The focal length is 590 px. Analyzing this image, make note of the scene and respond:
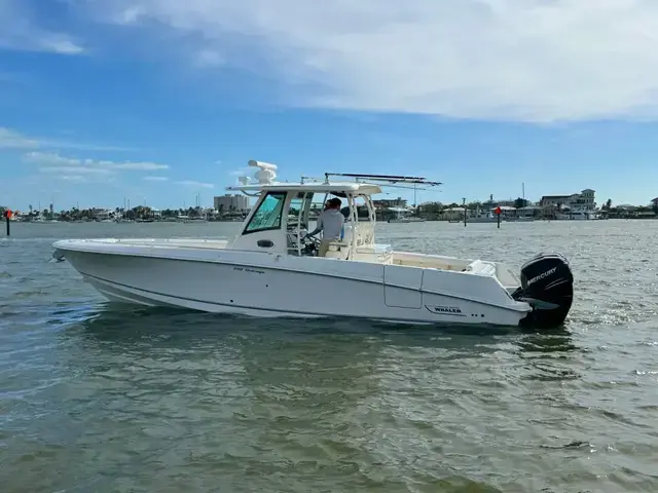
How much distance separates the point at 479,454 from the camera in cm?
523

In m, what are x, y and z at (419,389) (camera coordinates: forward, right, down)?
(7.00, 1.07, 1.69)

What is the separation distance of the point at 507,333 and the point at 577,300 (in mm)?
4755

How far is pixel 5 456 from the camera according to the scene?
5.21 metres

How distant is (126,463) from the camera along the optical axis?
200 inches

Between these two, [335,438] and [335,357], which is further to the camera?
[335,357]

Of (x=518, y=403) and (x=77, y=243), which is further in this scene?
(x=77, y=243)

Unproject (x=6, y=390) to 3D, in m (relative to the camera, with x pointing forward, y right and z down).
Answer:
(6.96, -3.77, 1.69)

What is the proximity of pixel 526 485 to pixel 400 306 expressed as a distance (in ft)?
18.1

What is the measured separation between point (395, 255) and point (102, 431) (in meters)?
7.73

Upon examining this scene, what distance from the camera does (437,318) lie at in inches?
397

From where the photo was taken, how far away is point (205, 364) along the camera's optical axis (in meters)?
8.07

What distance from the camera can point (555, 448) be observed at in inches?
211

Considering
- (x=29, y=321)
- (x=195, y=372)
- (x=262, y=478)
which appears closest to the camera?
(x=262, y=478)

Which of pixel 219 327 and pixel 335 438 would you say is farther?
pixel 219 327

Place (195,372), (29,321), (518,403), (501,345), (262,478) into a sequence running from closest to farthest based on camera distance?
(262,478), (518,403), (195,372), (501,345), (29,321)

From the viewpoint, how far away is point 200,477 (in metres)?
4.87

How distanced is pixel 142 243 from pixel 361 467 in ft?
28.3

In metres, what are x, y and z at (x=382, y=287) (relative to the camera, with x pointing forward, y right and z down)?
(10.10, 0.92, 0.69)

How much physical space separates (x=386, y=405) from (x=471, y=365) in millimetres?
1997

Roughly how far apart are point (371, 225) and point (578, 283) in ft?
27.0

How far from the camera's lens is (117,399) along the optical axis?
6668mm

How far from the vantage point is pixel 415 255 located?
12367 mm
